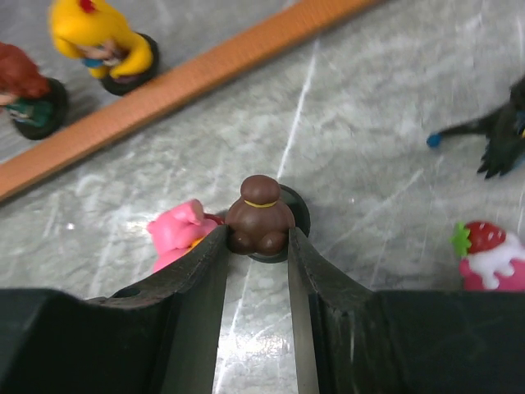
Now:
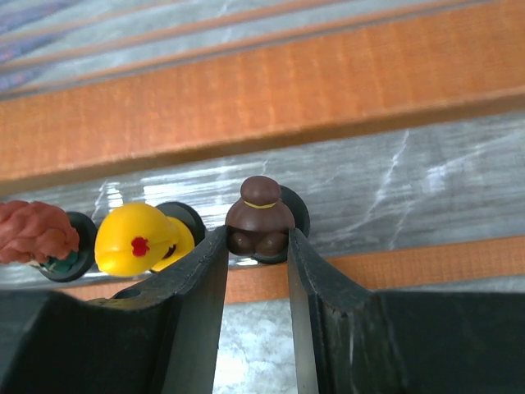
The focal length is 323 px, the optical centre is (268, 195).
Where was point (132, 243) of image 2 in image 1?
[79, 4]
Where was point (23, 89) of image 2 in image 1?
out of view
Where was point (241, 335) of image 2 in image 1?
[219, 130]
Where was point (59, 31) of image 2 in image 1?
out of view
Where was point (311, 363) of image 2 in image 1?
on the gripper
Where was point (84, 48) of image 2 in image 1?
out of view
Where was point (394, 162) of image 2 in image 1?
out of view
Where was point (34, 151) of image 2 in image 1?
out of view
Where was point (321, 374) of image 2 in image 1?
on the gripper
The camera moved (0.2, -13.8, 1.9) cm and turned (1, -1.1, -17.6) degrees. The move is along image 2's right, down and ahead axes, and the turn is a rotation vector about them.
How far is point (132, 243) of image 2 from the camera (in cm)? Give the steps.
In image 1: (79, 4)
Lens distortion: small
Without the rotation = (79, 4) rotated by (-1, 1.1, 17.6) degrees = (153, -33)
Disparity in y = -33 - 243 = -276 px
Pixels from centre = -33 - 195 = -228 px
Depth = (focal length * move down - pixels from centre * move ahead) / disparity = (323 * (-13.8) - (-228) * 1.9) / (-276) = (-4457.4 - (-433.2)) / (-276) = -4024.2 / (-276) = 14.6 cm
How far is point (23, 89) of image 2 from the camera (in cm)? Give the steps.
In image 1: out of view, so can't triangulate
Estimated depth ~ 27.1 cm
